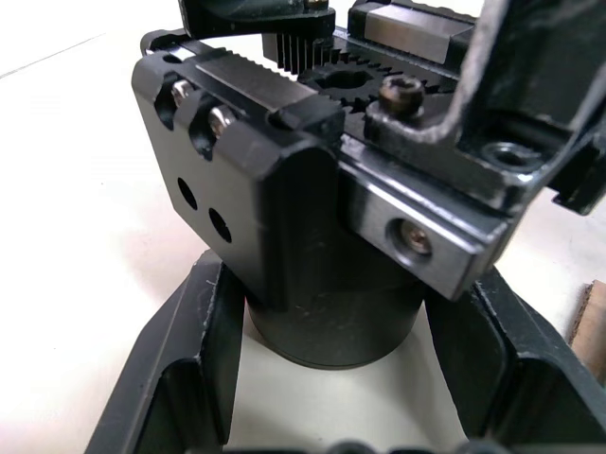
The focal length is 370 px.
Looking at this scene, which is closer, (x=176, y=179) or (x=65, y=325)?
(x=176, y=179)

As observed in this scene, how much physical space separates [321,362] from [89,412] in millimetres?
52

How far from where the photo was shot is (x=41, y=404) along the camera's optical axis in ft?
0.270

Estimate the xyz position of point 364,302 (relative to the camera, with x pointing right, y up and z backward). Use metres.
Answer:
(0.012, -0.014, -0.069)

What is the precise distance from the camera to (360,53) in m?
0.068

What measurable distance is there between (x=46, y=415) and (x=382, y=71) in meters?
0.099

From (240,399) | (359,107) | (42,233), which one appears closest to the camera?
(359,107)

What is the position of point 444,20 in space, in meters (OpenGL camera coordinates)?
(0.025, 0.036, -0.065)

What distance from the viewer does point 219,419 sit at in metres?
0.065

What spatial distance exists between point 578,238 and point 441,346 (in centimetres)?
7.7

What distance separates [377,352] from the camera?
86 millimetres

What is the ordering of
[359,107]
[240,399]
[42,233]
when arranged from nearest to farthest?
[359,107] → [240,399] → [42,233]

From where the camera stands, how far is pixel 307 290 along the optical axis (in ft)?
0.204

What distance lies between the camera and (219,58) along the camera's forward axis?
2.57 inches

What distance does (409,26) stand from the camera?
6.5cm

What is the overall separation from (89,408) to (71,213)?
6.7 cm

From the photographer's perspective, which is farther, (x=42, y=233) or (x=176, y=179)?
(x=42, y=233)

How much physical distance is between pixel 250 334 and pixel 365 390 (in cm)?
3.0

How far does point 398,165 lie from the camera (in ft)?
0.172

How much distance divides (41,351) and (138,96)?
0.226 ft

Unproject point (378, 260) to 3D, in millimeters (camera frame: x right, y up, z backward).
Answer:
(12, -6, -61)

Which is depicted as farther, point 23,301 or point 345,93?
point 23,301

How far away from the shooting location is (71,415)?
81 millimetres
